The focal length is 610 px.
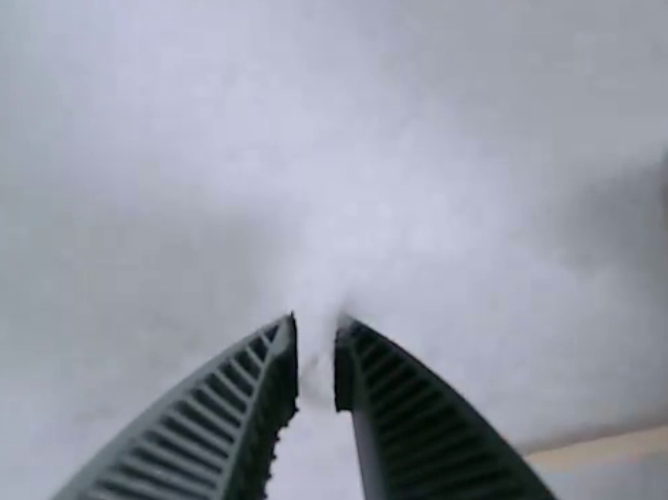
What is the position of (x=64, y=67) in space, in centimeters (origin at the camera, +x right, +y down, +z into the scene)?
(-6.8, -4.6, 15.3)

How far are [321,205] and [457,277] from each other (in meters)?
0.038

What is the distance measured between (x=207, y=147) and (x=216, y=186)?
0.010 m

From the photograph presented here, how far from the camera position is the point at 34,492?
15.2 cm

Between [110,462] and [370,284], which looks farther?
[370,284]

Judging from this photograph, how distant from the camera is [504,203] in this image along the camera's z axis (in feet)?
0.504

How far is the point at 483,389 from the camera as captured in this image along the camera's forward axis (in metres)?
0.153

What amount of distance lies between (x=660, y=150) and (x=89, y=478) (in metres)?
0.145

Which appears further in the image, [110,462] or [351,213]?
[351,213]

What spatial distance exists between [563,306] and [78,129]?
0.129 metres

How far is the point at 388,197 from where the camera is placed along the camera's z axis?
0.503 feet

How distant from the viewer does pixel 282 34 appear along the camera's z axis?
0.504 ft

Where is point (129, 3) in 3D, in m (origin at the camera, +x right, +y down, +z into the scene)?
(-0.051, -0.062, 0.154)

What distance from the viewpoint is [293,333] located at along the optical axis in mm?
126

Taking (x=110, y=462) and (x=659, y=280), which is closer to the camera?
(x=110, y=462)

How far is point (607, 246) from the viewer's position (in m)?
0.154

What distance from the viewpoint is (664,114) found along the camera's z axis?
6.06 inches

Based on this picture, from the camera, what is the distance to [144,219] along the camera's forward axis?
0.153 meters

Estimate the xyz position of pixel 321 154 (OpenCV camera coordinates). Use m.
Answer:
(-0.003, -0.024, 0.153)

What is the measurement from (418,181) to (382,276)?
0.025 m
